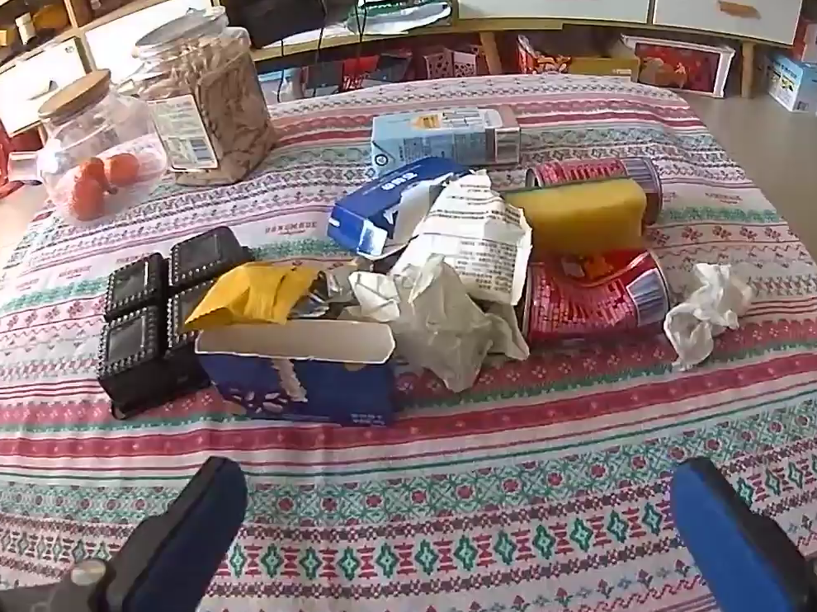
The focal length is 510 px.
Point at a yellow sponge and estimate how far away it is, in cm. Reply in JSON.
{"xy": [591, 215], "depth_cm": 28.1}
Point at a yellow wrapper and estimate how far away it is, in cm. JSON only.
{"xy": [256, 289], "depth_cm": 22.5}
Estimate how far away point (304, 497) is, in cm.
23.1
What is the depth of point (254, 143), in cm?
42.0
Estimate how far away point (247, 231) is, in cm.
36.6
